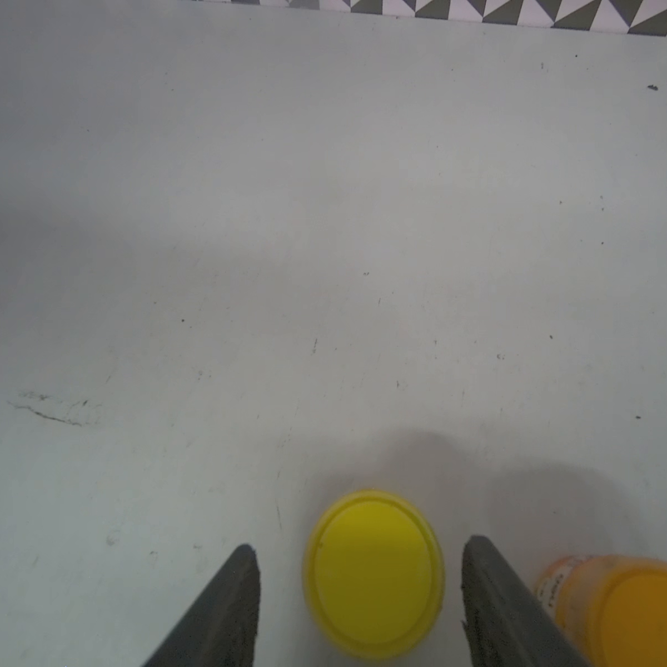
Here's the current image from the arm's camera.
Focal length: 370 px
Relative to where the hand is now, is the orange jar left or right?
=> right
How far off is the lid from the hand's fingertips?
=> around 0.5 centimetres
What's the z-distance of the orange jar from the camera?
=> around 8.7 centimetres
